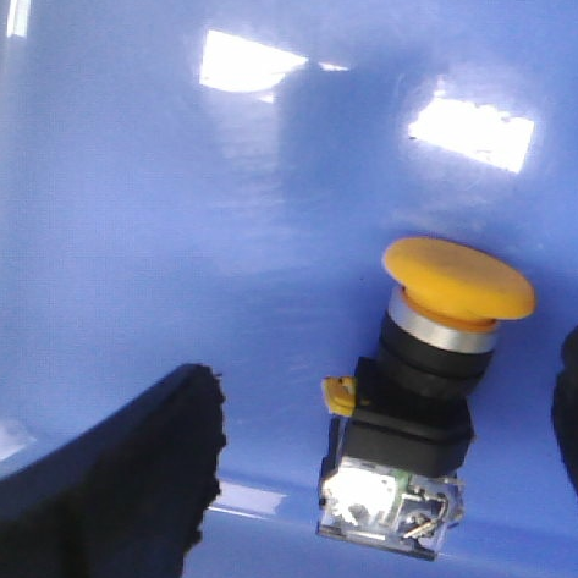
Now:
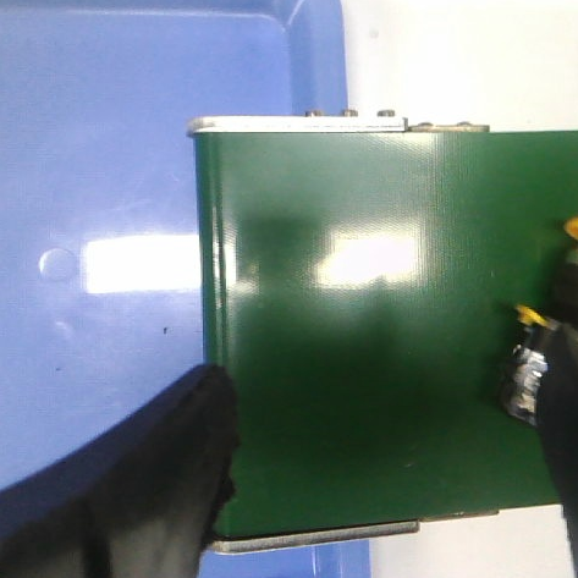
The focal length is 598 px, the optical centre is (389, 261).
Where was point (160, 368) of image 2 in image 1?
[567, 187]
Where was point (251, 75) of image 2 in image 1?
out of view
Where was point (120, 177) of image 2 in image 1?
out of view
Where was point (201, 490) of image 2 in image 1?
on the gripper
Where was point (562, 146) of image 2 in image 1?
out of view
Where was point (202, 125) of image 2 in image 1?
out of view
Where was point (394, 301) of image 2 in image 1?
out of view
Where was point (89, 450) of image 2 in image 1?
on the gripper
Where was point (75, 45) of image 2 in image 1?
out of view
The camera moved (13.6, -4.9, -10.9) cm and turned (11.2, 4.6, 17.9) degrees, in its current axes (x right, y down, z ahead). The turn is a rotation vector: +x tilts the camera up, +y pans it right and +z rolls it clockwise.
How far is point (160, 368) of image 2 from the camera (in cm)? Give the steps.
In image 1: (567, 187)
Lens distortion: small
Corrected for the turn = (567, 187) rotated by (-11.2, -4.6, -17.9) degrees = (502, 261)
Parallax in x = 502 - 160 = 342 px
Pixels from centre = 502 - 389 = 113 px
Depth = (focal length × move right - pixels from centre × move ahead) / parallax = (598 × 13.6 - 113 × (-10.9)) / 342 = (8132.8 - (-1231.7)) / 342 = 9364.5 / 342 = 27.4 cm
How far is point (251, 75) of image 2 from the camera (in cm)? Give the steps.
In image 1: out of view, so can't triangulate
Depth ≈ 27.8 cm
